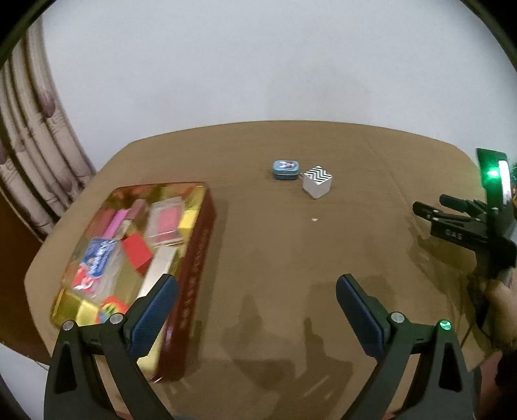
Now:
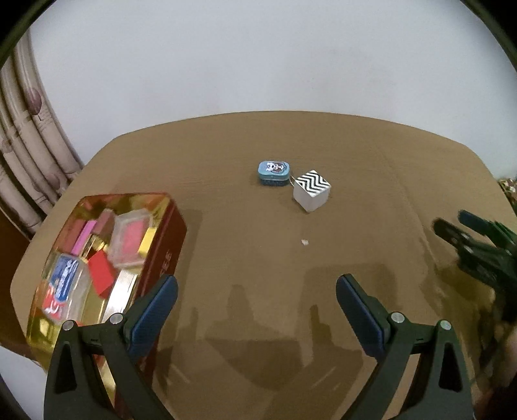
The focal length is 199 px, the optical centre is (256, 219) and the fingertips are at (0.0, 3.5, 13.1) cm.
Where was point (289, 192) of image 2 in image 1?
[299, 184]
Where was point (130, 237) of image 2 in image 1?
[164, 221]
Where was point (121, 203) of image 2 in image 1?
[153, 194]
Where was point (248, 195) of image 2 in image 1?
[265, 187]
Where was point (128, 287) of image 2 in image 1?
[166, 263]
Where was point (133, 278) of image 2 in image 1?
[171, 254]
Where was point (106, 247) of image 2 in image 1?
[138, 231]
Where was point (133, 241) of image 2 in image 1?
[168, 224]
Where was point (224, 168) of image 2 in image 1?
[242, 167]
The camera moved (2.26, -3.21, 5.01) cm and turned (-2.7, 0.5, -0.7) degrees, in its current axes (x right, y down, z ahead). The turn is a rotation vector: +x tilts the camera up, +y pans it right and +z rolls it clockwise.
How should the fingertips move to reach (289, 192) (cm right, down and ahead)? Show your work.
Same point in image 1: (299, 184)
Lens distortion: too large to triangulate
Estimated depth ≈ 24.2 cm
Right of the camera = (x − centre x) × depth / focal length = (289 − 256) × 24.2 / 199 = 4.0 cm
Down from the camera = (y − centre y) × depth / focal length = (192 − 219) × 24.2 / 199 = -3.3 cm
From the fingertips = (right, down, depth) − fingertips = (4.0, -3.3, 24.2) − (0.0, 3.5, 13.1) = (4.0, -6.8, 11.1) cm
Is that point where the fingertips would close? no
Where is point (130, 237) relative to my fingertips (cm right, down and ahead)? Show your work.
Same point in image 1: (164, 221)
Lens distortion: too large to triangulate
Estimated depth ≈ 19.8 cm
Right of the camera ≈ -14.7 cm
Down from the camera ≈ 2.1 cm
From the fingertips = (right, down, depth) − fingertips = (-14.7, 2.1, 19.8) − (0.0, 3.5, 13.1) = (-14.7, -1.4, 6.7) cm
Is that point where the fingertips would close? no
